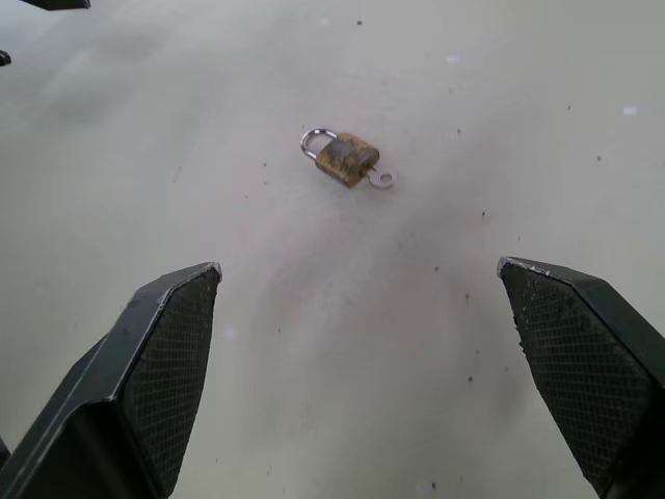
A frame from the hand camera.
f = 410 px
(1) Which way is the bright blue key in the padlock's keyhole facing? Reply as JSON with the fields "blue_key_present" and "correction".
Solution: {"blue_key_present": false, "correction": "The key in the padlock is silver-grey, not bright blue."}
(2) Which is the closer of the two, the key located at (x=383, y=177) or the point at (x=381, y=333)?
Solution: the point at (x=381, y=333)
(3) Answer this for the image: the point at (x=389, y=320) closer to the camera than the point at (x=147, y=418)? Return a boolean.
Solution: false
(4) How much further from the camera does the point at (x=335, y=341) appear to be than the point at (x=210, y=311), in cm? A rough figure will do. Spell it out.
Solution: six centimetres
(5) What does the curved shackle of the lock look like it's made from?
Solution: Shiny metal, probably steel
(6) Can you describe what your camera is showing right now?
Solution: A small, worn padlock with a key in it lies on a pale, speckled surface, with my two dark gripper fingers reaching in from the lower left and right.
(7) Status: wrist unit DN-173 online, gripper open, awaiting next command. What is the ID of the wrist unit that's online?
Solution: DN-173
